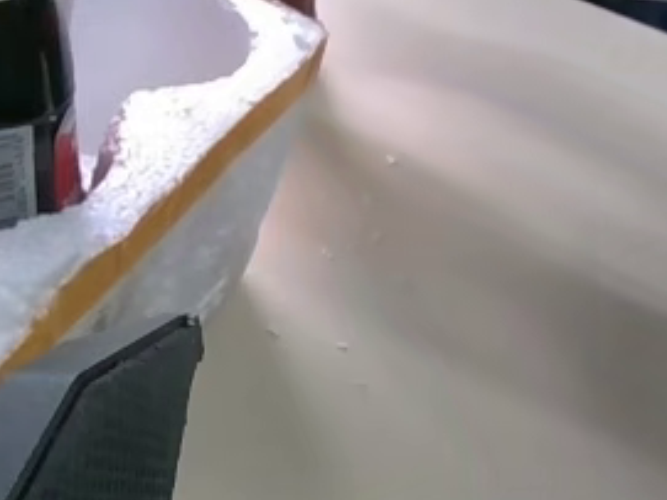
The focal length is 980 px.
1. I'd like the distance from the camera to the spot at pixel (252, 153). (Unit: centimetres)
28.1 centimeters
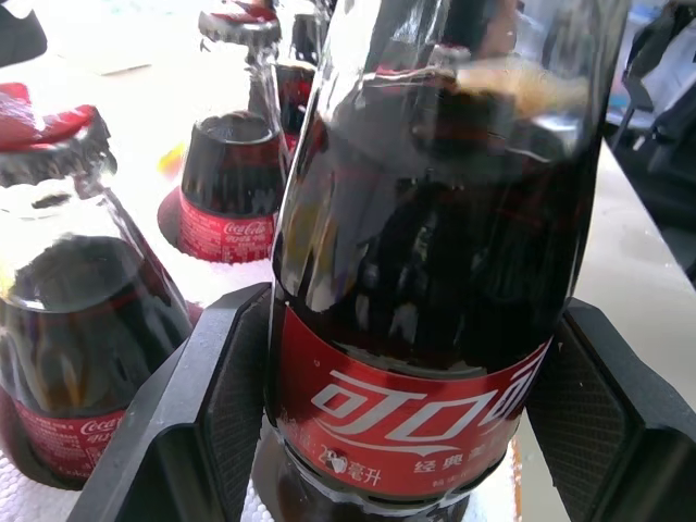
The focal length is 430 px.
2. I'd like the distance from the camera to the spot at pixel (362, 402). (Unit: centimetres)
6.4 centimeters
